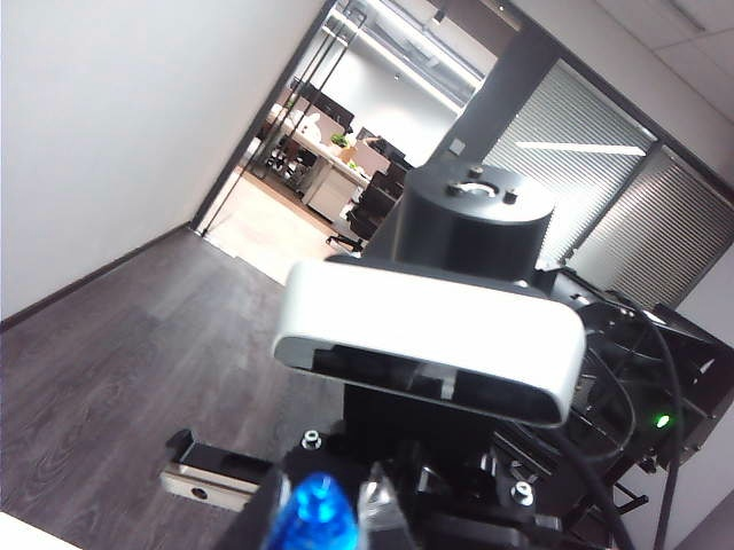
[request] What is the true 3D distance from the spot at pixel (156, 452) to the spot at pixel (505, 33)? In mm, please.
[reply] 3284 millimetres
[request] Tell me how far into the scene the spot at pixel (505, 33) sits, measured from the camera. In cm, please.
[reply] 352.8 centimetres
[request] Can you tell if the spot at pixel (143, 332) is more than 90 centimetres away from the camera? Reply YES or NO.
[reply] YES
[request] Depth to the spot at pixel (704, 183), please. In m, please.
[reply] 3.342 metres
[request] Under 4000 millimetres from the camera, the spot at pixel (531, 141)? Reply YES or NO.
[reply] YES
